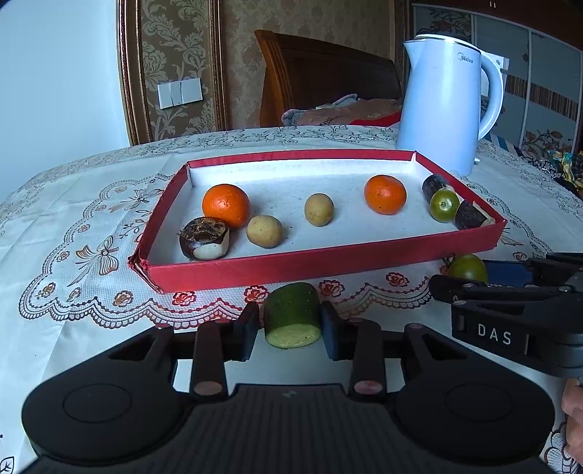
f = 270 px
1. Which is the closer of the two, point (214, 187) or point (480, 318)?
Point (480, 318)
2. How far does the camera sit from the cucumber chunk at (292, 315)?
5.3 inches
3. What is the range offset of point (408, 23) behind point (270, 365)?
80.3 inches
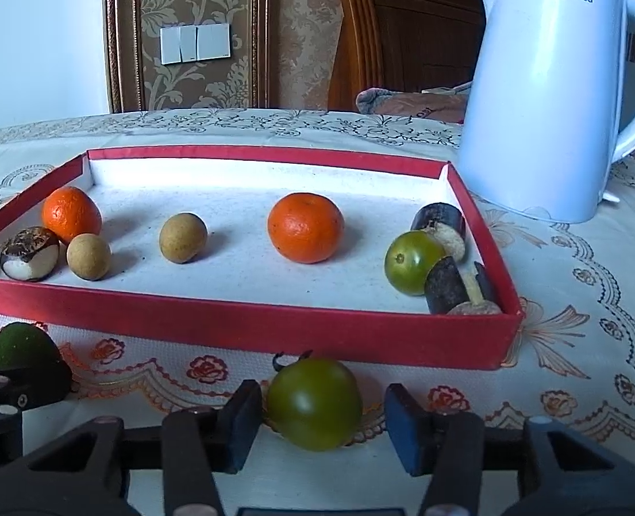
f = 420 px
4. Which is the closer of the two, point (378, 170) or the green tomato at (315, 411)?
The green tomato at (315, 411)
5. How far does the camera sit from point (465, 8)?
52.5 inches
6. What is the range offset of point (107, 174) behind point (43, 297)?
6.5 inches
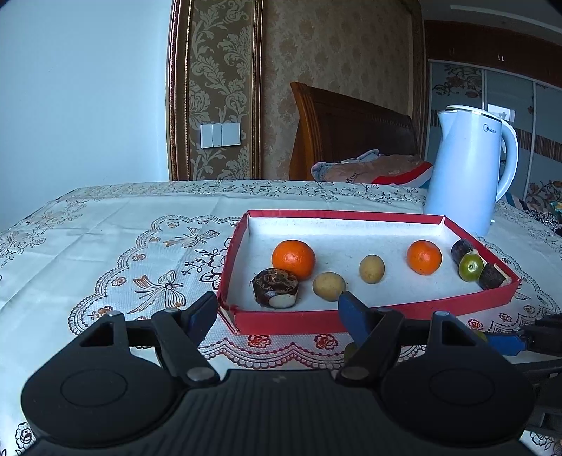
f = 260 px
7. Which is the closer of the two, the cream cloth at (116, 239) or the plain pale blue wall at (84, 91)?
The cream cloth
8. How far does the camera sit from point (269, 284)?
8.8 inches
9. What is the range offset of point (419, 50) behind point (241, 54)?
50.6 inches
